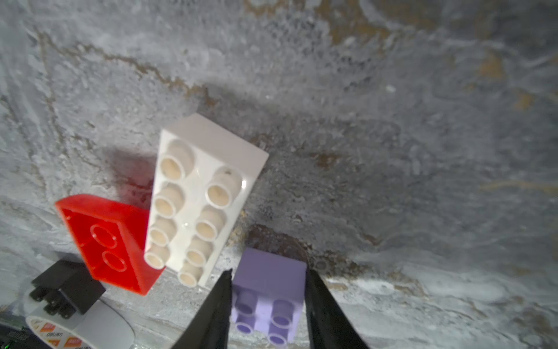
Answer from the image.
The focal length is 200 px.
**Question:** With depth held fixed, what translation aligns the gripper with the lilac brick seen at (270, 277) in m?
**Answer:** 0.001 meters left, 0.009 meters up

